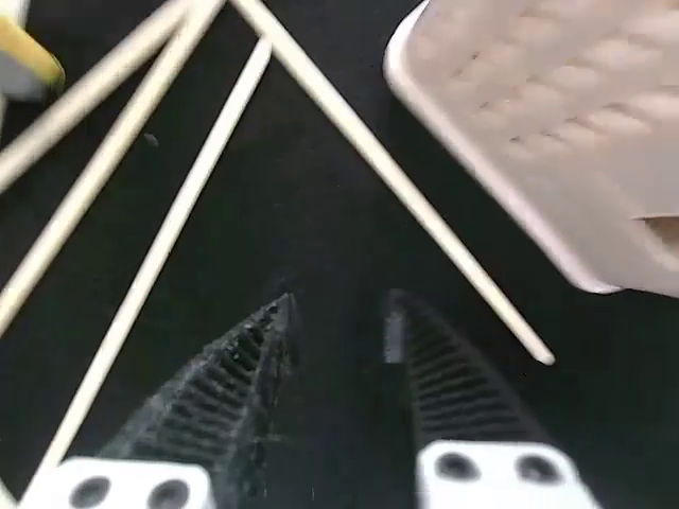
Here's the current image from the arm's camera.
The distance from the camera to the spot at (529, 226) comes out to 0.204 meters.
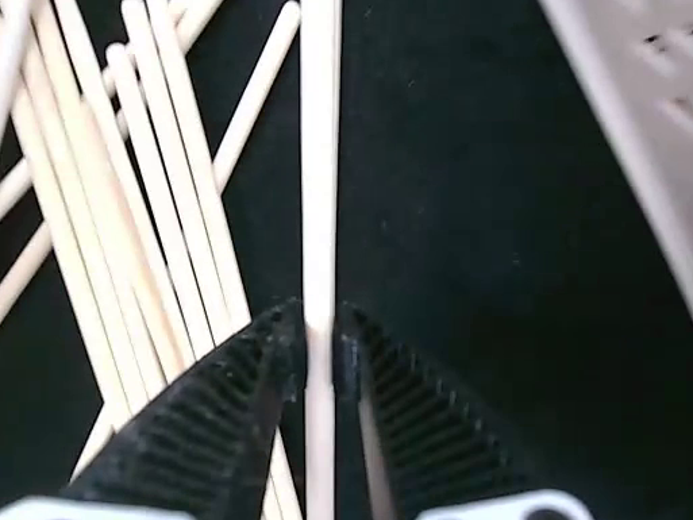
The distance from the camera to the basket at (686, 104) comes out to 0.140 meters.
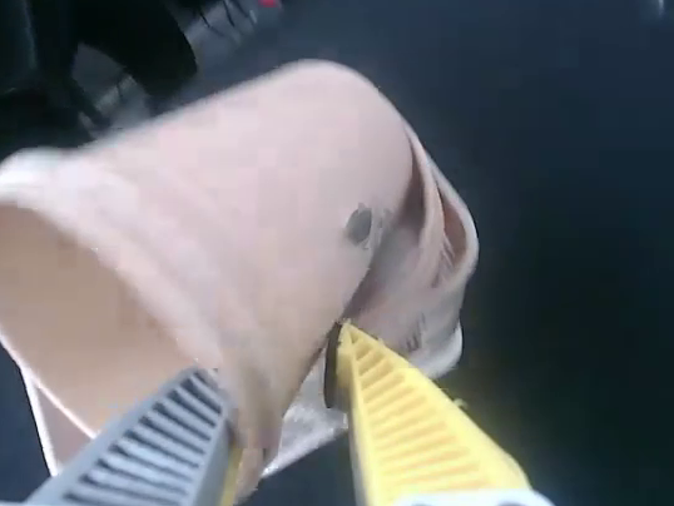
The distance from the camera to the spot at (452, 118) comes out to 0.358 meters.
